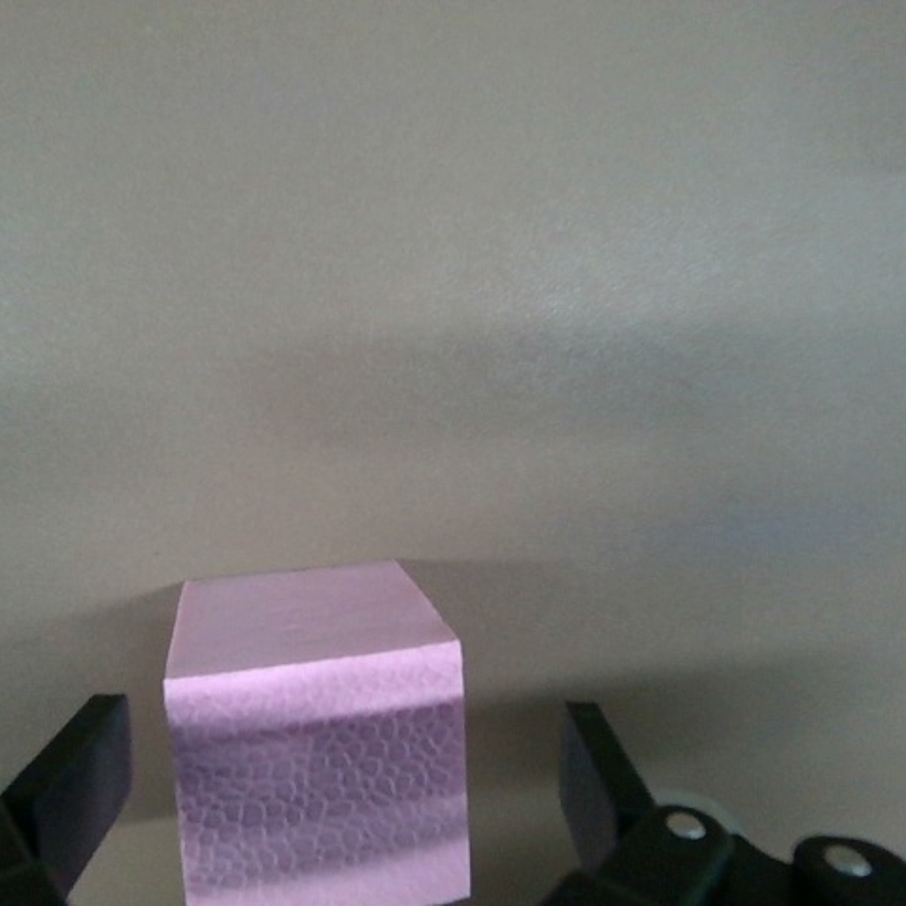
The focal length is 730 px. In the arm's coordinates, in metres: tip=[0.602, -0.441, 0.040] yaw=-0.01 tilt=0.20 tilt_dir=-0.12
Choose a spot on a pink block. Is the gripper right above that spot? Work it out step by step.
Pink block: at (316, 746)
Where the gripper would land: (347, 737)
Offset right in the image ~ -0.009 m
Offset up in the image ~ 0.012 m
Image right, in the arm's axes = (cos(yaw), sin(yaw)) = (cos(-0.01), sin(-0.01)) = (1.000, -0.010)
Image up, in the arm's axes = (-sin(yaw), cos(yaw)) = (0.010, 1.000)
Move = offset right * image right + offset up * image up = -0.009 * (1.000, -0.010) + 0.012 * (0.010, 1.000) = (-0.009, 0.012) m
Goal = tip + move = (0.602, -0.441) + (-0.009, 0.012) = (0.593, -0.429) m
Length of the move = sqrt((-0.009)**2 + 0.012**2) = 0.015 m
Lined up (within 0.02 m)? 0.015 < 0.02, so yes
